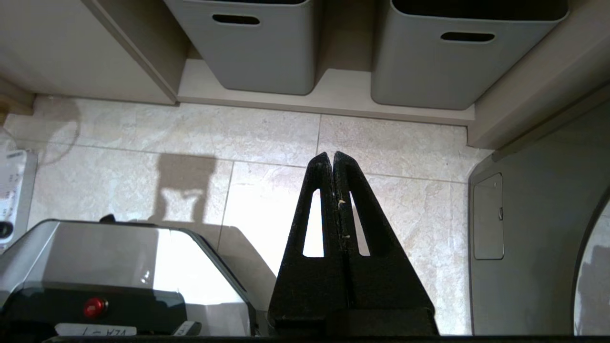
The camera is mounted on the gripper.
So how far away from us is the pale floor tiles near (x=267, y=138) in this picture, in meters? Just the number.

0.769

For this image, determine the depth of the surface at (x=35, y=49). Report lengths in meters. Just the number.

0.604

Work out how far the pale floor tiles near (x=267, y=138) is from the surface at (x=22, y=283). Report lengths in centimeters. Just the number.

51.5

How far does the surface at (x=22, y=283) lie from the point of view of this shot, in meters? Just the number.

0.459

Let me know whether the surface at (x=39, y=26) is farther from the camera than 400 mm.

yep

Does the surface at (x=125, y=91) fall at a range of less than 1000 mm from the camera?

yep

